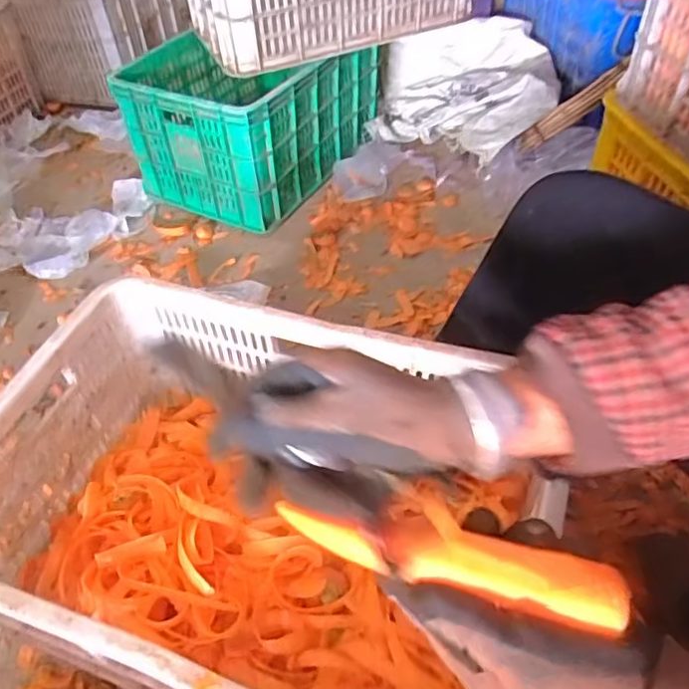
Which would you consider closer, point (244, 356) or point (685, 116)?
point (244, 356)

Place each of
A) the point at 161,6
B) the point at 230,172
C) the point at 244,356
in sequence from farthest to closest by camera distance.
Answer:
the point at 161,6
the point at 230,172
the point at 244,356

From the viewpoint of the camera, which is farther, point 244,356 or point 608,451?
point 244,356

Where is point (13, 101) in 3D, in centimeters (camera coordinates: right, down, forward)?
(-84.9, -62.5, 147.8)

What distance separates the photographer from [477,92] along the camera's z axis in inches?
50.26

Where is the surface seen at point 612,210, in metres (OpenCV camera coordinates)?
(0.209, -0.106, 0.482)

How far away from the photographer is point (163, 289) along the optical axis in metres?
0.665

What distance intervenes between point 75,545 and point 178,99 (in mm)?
762

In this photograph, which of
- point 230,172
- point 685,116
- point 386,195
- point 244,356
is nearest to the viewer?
point 244,356

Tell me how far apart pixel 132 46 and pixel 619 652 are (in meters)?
1.684

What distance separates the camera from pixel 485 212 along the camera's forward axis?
113.1 centimetres

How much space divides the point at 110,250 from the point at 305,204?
39.3cm

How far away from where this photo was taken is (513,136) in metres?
1.188

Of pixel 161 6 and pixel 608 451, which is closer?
pixel 608 451

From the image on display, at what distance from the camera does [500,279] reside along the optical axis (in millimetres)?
551

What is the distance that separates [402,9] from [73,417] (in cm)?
91.5

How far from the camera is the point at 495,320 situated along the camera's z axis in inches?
22.79

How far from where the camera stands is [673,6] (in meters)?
0.747

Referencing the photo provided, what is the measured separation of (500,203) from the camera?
1120mm

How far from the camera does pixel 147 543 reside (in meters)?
0.558

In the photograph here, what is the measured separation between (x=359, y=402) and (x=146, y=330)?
1.572 feet

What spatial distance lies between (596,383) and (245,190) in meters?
0.884

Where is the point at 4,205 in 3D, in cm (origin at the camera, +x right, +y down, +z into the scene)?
(-73.5, -30.2, 124.9)
